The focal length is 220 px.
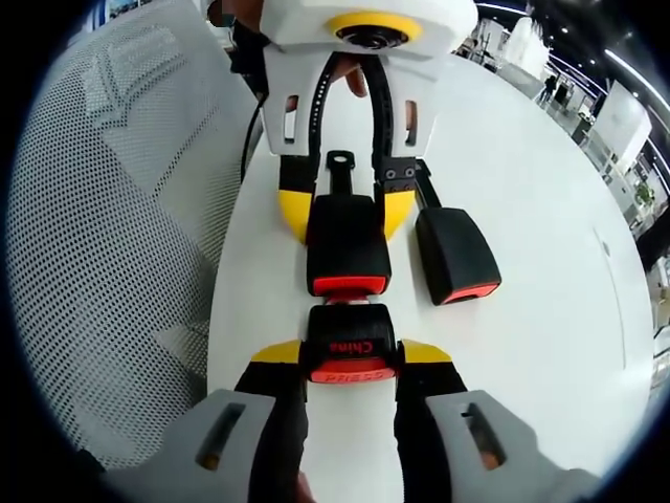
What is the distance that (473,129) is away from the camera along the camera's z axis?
280mm

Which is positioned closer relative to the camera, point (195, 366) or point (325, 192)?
point (195, 366)

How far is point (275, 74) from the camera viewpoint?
0.263ft

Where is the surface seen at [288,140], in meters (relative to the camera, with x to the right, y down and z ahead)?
(-0.029, -0.059, 0.107)

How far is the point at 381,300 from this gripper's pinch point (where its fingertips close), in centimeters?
4.2

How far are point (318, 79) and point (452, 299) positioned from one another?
0.502 ft

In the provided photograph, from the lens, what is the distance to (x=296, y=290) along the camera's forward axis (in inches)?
5.76

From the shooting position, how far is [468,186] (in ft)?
0.687

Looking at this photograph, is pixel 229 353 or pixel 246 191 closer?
pixel 229 353

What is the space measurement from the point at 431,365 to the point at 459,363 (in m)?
0.072

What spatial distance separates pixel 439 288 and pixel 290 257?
10.6 cm

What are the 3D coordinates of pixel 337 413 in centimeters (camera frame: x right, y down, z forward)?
(-0.3, 9.8, 10.8)

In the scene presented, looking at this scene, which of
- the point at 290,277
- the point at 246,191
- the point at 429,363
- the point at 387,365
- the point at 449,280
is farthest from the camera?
the point at 246,191

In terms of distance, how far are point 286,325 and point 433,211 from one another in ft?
0.431

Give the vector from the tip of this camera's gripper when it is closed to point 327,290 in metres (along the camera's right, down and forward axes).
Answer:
(-0.013, -0.038, 0.008)

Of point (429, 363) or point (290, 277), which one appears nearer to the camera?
point (429, 363)

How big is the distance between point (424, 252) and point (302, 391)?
12.3 cm

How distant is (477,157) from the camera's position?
9.45 inches

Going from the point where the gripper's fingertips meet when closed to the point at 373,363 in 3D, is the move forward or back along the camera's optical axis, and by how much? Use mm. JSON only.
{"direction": "back", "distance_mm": 22}

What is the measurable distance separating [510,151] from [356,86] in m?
0.301

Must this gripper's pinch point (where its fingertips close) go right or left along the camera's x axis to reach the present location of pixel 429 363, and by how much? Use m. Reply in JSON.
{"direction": "right", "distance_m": 0.033}

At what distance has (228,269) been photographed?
150mm

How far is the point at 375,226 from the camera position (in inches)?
5.61

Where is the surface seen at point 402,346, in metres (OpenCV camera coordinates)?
(0.029, 0.046, 0.098)

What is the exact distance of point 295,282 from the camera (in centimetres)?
14.9

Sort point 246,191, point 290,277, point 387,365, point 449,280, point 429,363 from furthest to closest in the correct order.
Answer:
point 246,191 → point 290,277 → point 449,280 → point 387,365 → point 429,363

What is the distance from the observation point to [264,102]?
0.090 metres
